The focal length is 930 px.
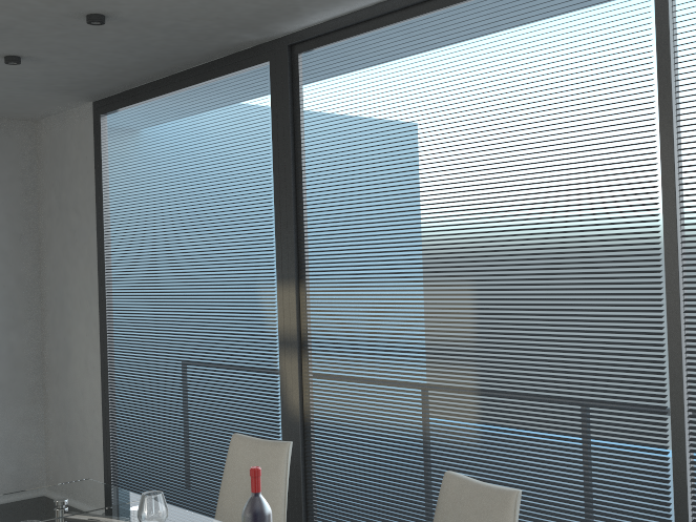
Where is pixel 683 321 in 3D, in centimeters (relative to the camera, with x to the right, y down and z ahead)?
(107, 19, 299)

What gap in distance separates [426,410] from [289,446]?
808 millimetres

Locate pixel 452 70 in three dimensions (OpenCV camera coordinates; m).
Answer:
(0.42, -0.76, 3.73)

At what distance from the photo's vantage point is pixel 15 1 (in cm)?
379

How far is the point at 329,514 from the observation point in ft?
14.2

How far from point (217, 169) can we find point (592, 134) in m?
2.31

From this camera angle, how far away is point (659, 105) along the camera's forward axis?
9.96 feet

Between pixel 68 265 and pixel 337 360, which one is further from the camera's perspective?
pixel 68 265

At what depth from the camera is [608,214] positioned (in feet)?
10.6

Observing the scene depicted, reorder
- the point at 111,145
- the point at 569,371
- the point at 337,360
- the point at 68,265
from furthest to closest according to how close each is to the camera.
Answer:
the point at 68,265 > the point at 111,145 > the point at 337,360 > the point at 569,371

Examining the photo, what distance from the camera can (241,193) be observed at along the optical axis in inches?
189

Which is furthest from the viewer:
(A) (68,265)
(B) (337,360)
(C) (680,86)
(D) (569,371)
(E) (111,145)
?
(A) (68,265)

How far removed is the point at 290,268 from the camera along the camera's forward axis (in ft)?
14.8

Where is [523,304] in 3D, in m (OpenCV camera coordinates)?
(0.65, 0.16, 3.46)

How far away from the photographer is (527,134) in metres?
3.47

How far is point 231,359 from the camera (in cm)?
491

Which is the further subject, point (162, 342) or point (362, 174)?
point (162, 342)

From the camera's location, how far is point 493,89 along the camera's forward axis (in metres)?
3.58

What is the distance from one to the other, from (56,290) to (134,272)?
3.61 feet

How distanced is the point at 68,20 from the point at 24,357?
3.22 metres

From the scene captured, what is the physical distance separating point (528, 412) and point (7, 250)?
436 cm

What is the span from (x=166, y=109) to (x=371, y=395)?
2.25 meters

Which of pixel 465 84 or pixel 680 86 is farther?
pixel 465 84
